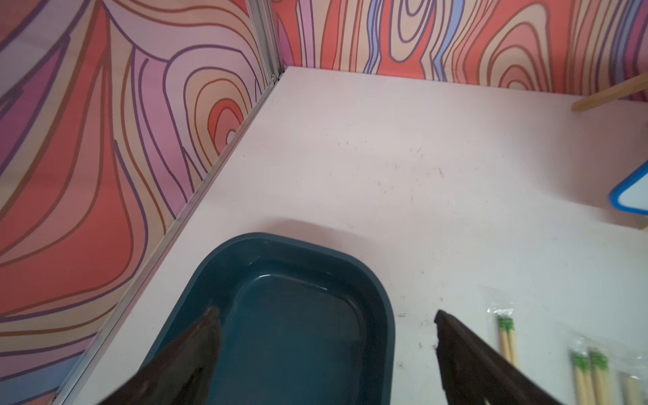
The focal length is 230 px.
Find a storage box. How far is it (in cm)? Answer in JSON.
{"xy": [384, 301], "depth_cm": 16.4}
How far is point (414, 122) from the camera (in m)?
0.361
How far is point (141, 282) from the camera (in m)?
0.277
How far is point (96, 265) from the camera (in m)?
0.250
